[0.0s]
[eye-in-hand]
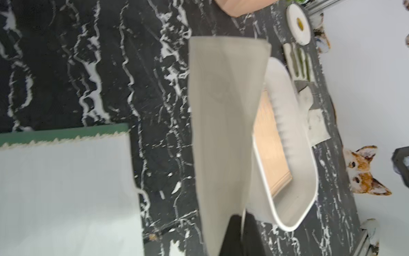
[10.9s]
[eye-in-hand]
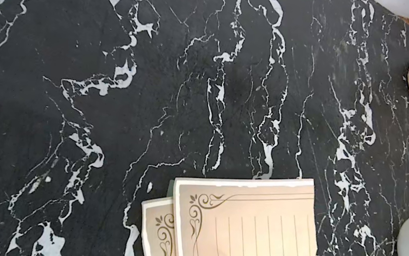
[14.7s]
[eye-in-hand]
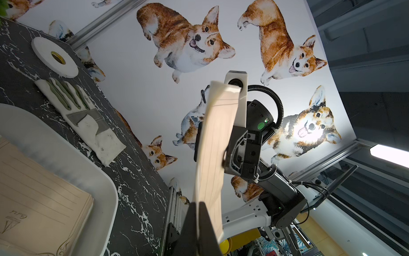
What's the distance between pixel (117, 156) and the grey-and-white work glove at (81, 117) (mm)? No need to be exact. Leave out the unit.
150
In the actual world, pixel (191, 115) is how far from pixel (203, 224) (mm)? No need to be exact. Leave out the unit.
638
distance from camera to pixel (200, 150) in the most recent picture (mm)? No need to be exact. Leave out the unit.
89
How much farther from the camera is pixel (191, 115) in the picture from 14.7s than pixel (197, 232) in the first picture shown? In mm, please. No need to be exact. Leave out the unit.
391
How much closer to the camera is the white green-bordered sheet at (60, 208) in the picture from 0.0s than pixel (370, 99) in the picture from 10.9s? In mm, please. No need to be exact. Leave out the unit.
180
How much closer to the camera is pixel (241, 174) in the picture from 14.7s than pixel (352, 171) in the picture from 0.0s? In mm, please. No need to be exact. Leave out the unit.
513
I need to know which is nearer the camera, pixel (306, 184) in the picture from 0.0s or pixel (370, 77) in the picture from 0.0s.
pixel (306, 184) in the picture from 0.0s
